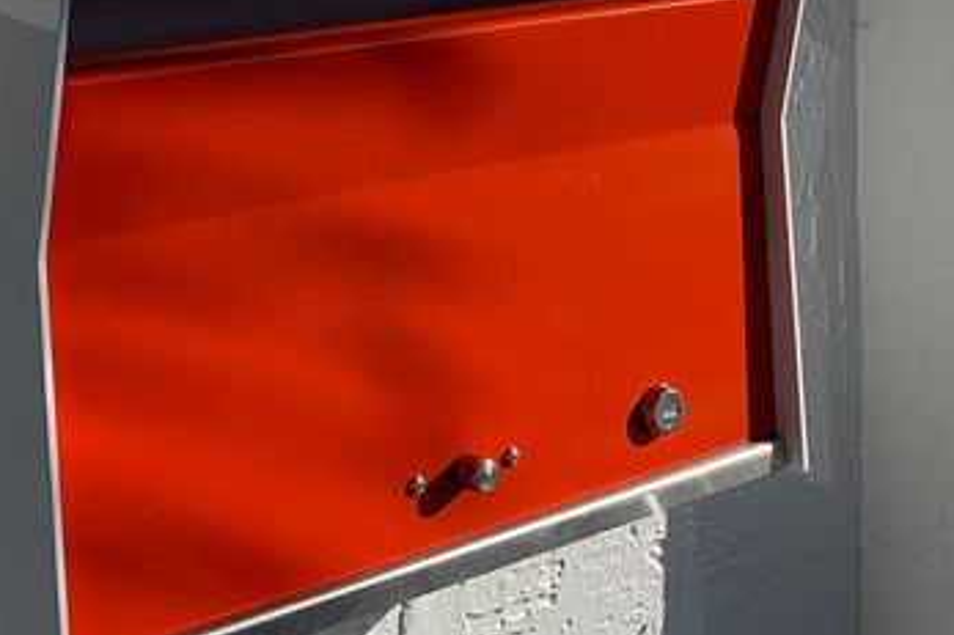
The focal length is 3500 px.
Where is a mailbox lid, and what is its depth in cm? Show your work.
Location: (394, 290)
Edge pixels: (59, 454), (762, 114)
Size in the image = √((762 - 59)² + (454 - 114)²) = 781 px
True size ≈ 29.9 cm
Depth = focal length × true size / size in the image = 3500 × 29.9 / 781 = 134.0 cm
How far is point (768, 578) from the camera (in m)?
1.629
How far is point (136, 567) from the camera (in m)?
1.280
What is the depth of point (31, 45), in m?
1.247
